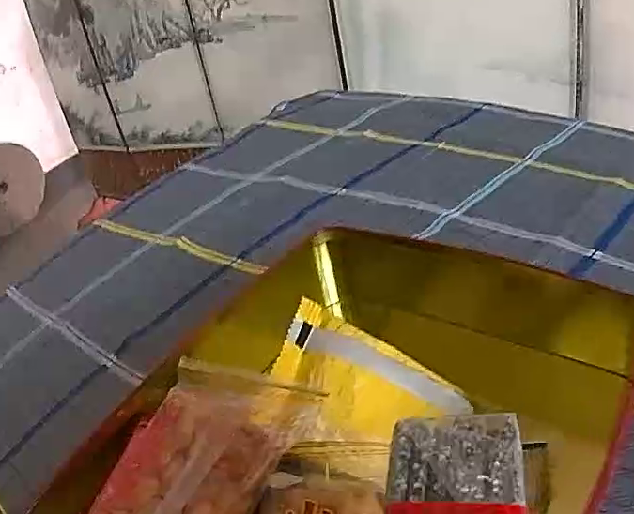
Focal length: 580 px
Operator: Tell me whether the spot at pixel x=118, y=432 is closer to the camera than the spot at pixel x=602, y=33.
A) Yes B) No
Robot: A)
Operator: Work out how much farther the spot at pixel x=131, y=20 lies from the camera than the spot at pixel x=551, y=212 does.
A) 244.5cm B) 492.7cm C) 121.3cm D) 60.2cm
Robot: C)
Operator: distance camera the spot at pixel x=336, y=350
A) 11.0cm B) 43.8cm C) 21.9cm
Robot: C)
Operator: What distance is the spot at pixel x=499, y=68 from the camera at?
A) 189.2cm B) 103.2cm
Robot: B)
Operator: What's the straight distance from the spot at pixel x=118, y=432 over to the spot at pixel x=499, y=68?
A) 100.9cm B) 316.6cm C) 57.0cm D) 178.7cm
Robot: A)
